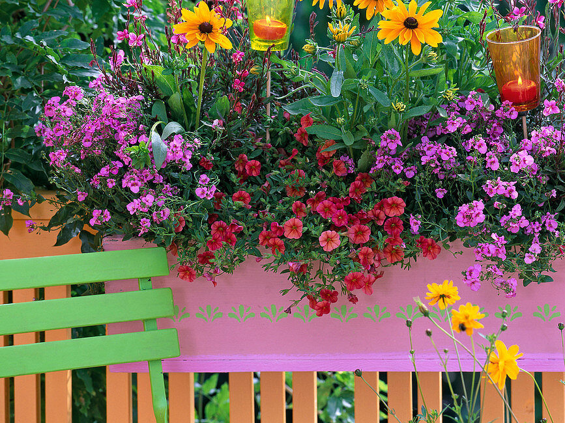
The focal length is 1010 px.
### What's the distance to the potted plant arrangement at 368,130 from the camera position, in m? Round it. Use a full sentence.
From the viewpoint of this photo, the potted plant arrangement at 368,130 is 1.51 m away.

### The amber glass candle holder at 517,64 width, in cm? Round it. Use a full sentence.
The physical width of the amber glass candle holder at 517,64 comes out to 7 cm.

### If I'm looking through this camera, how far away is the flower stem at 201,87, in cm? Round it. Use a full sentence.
The flower stem at 201,87 lies at roughly 151 cm from the camera.

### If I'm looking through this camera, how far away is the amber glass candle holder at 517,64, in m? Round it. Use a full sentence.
In this image, the depth of the amber glass candle holder at 517,64 is roughly 1.46 m.

